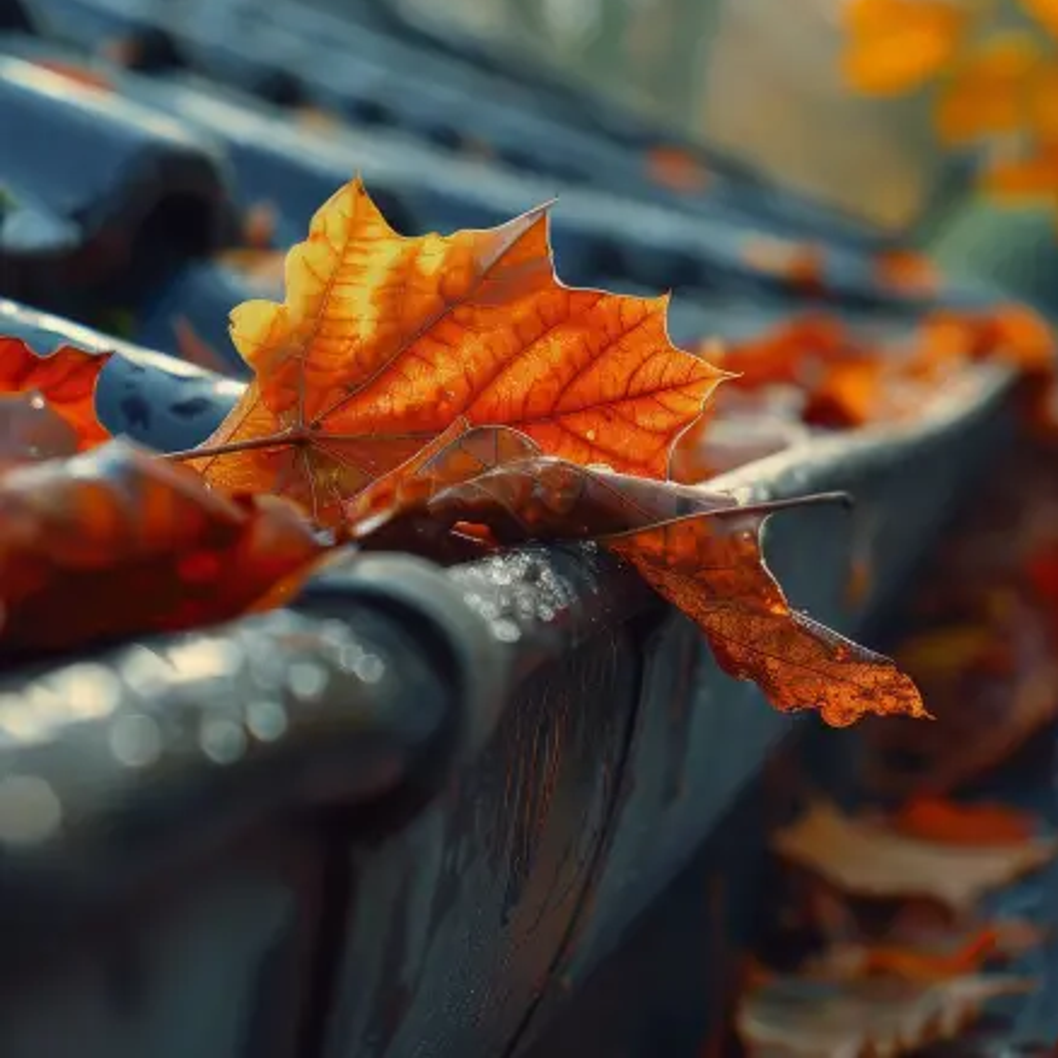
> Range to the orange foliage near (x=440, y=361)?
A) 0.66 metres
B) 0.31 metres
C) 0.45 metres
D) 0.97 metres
C
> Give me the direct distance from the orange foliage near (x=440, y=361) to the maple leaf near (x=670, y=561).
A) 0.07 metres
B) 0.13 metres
A
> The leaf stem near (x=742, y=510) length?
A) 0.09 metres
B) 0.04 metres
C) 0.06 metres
B
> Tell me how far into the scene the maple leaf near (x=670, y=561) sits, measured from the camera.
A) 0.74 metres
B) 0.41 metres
B
